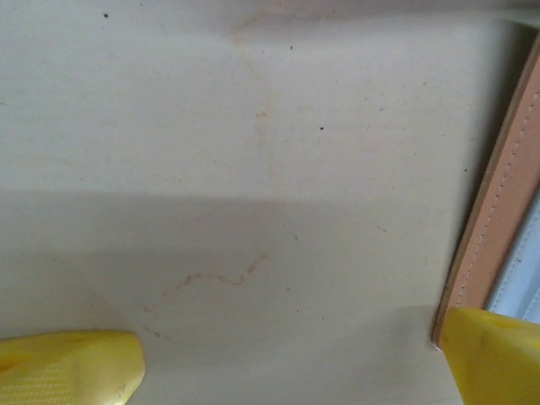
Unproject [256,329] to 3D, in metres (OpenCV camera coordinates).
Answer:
(-0.004, 0.033, 0.086)

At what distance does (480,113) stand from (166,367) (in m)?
0.100

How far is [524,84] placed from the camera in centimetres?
7.6

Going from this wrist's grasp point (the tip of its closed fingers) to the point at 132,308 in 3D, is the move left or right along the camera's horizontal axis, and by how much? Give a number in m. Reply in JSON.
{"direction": "left", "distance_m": 0.034}

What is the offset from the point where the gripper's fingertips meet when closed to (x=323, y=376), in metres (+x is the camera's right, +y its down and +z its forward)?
(0.014, 0.016, 0.002)

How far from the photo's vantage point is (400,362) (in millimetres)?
99

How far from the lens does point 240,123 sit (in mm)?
70

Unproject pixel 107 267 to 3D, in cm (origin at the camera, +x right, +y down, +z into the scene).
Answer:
(-3.7, 1.5, 7.5)

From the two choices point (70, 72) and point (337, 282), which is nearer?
point (70, 72)

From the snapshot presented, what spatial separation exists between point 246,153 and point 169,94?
0.065 feet

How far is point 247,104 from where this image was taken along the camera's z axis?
0.227 feet

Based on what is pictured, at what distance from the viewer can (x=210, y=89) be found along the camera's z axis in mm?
67

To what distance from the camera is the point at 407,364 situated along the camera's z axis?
10.0 centimetres

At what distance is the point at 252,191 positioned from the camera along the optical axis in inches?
2.95

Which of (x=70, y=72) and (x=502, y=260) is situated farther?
(x=502, y=260)

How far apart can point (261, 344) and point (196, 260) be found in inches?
1.20

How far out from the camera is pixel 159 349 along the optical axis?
0.083 meters

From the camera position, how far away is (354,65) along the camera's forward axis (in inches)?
2.78

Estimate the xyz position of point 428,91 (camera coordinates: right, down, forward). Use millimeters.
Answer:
(36, -25, 75)

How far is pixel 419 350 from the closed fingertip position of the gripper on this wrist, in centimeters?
4.5

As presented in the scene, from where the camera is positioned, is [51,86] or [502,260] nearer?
[51,86]

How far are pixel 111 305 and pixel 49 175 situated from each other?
1.28 inches

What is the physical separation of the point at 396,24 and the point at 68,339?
0.101 metres
